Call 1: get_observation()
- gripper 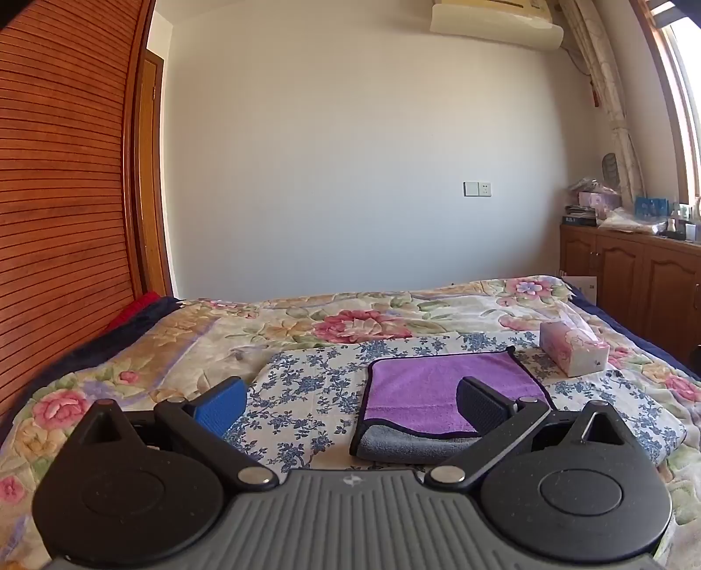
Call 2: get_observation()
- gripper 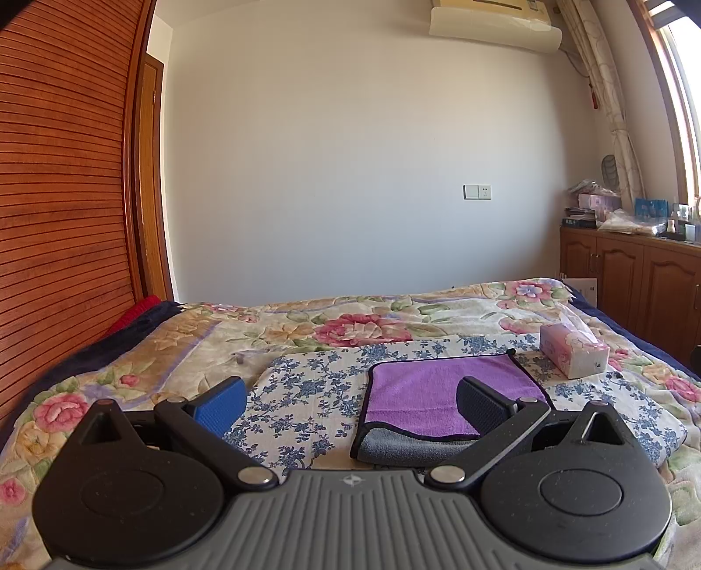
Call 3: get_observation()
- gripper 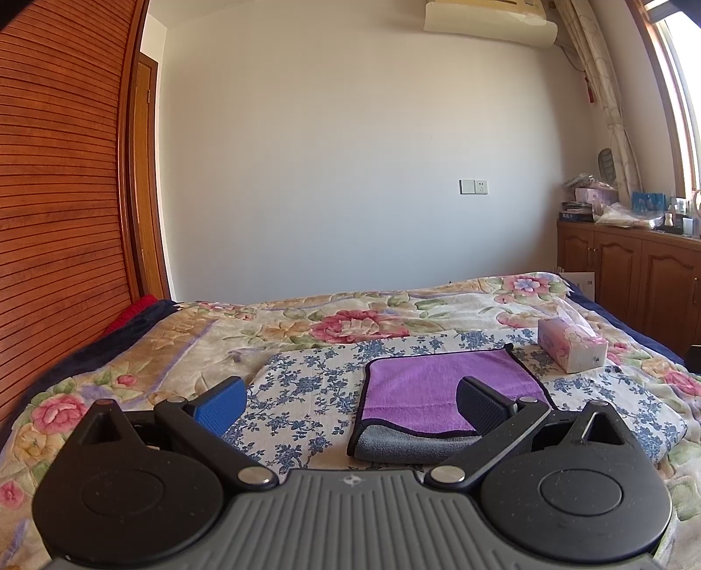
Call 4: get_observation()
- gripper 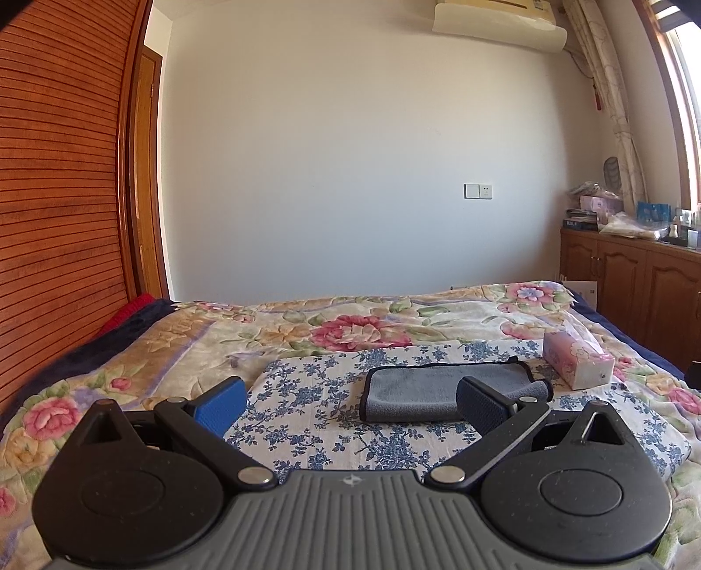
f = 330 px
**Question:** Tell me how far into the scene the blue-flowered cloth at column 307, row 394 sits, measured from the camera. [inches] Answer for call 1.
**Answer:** 20.5 inches

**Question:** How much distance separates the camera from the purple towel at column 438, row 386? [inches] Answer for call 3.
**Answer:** 19.6 inches

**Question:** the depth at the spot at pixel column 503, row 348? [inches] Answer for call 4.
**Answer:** 25.9 inches

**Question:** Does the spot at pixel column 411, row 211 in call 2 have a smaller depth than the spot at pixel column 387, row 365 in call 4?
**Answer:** no

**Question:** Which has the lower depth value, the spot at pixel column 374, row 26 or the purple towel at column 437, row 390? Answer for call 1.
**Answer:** the purple towel at column 437, row 390

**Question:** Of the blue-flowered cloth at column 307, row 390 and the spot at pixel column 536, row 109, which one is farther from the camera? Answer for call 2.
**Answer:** the spot at pixel column 536, row 109

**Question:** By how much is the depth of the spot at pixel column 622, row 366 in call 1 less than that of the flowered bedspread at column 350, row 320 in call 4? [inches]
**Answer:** 17.8 inches

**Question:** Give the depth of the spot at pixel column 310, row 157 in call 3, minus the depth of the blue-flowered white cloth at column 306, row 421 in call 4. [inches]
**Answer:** 48.2 inches

